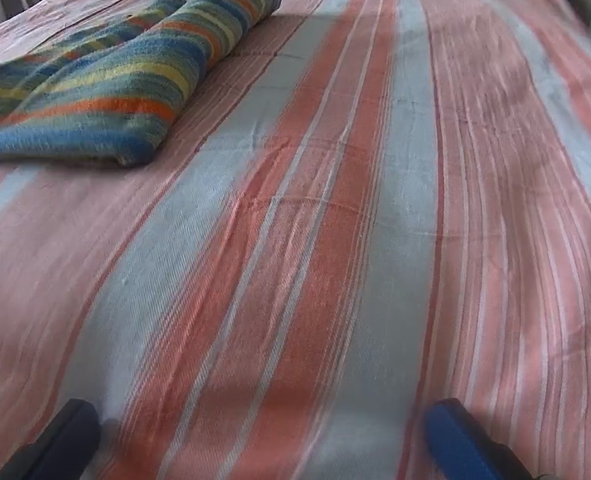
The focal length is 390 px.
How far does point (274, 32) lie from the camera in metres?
0.290

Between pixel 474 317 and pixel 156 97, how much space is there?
183 mm

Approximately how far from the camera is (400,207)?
0.145 m

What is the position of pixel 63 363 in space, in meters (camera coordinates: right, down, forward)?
(-0.076, 0.039, 0.106)

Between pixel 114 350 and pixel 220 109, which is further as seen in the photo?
pixel 220 109

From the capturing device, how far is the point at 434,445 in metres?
0.086

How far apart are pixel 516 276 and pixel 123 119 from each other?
0.191m

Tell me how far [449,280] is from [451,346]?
0.080 ft

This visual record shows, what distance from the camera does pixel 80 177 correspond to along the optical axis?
17.1cm

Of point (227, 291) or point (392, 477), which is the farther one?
point (227, 291)

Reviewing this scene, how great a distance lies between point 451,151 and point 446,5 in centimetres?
31.7

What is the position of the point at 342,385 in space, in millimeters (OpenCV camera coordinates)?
(14, 40, 100)

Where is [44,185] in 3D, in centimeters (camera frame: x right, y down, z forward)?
(-12.9, -3.3, 17.1)

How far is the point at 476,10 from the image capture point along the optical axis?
1.136 feet

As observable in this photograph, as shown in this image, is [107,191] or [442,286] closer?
[442,286]

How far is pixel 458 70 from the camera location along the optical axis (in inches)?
9.14

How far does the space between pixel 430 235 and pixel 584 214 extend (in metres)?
0.093

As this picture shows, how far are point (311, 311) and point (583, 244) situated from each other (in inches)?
5.01

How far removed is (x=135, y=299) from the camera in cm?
12.3

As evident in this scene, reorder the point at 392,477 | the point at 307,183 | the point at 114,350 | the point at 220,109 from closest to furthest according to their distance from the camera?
the point at 392,477, the point at 114,350, the point at 307,183, the point at 220,109

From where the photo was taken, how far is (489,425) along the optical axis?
0.297ft

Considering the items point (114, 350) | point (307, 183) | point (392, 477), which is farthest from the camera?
point (307, 183)

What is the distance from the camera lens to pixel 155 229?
144 millimetres
